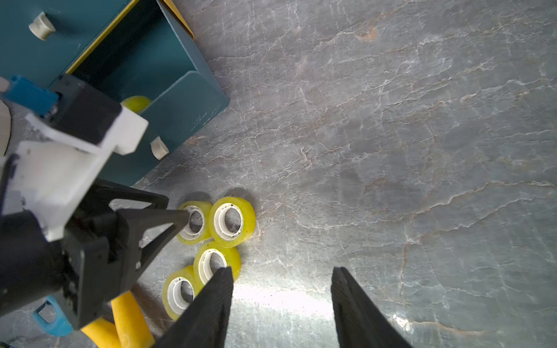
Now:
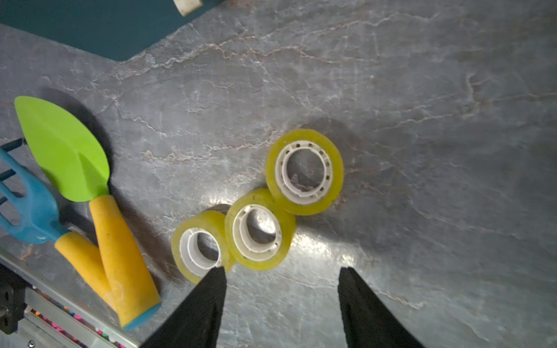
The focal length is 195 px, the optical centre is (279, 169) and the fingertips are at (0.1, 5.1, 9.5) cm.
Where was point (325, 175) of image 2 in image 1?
[243, 219]
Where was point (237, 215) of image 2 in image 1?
[200, 260]
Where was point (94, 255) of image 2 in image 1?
[109, 328]
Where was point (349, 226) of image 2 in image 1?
[270, 248]
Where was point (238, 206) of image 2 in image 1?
[200, 254]
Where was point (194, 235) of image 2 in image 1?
[177, 285]
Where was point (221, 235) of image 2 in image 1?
[192, 277]
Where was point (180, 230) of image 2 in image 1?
[167, 283]
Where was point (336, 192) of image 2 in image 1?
[253, 228]
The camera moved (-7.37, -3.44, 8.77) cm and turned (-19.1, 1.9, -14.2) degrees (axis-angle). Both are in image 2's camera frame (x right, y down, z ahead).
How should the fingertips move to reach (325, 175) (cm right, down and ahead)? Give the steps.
Match in image 1: (243, 219)
Lens distortion: small
Without the rotation = (243, 219) rotated by (19.1, -1.9, 14.2) degrees = (234, 143)
Disparity in x = 234 - 325 = -91 px
Pixels from centre = 234 - 279 = -45 px
Depth = (focal length * move right - pixels from centre * move ahead) / disparity = (195 * (-7.37) - (-45) * 8.77) / (-91) = (-1437.15 - (-394.65)) / (-91) = -1042.5 / (-91) = 11.5 cm
Right of the camera = (x - centre x) * depth / focal length = (325 - 279) * 11.5 / 195 = 2.7 cm
Down from the camera = (y - centre y) * depth / focal length = (175 - 169) * 11.5 / 195 = 0.4 cm
Offset = (right, down, depth) - fingertips = (2.7, 0.4, 11.5) - (0.1, 5.1, 9.5) = (2.6, -4.7, 2.0) cm
Between the fingers? no
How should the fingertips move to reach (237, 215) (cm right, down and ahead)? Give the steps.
Match in image 1: (200, 260)
Lens distortion: small
Without the rotation = (200, 260) rotated by (19.1, -1.9, 14.2) degrees = (188, 170)
Disparity in x = 188 - 237 = -49 px
Pixels from centre = 188 - 279 = -91 px
Depth = (focal length * move right - pixels from centre * move ahead) / disparity = (195 * (-7.37) - (-91) * 8.77) / (-49) = (-1437.15 - (-798.07)) / (-49) = -639.08 / (-49) = 13.0 cm
Right of the camera ~ -2.8 cm
Down from the camera ~ 2.9 cm
Offset = (right, down, depth) - fingertips = (-2.8, 2.9, 13.0) - (0.1, 5.1, 9.5) = (-2.9, -2.2, 3.5) cm
Between the fingers? no
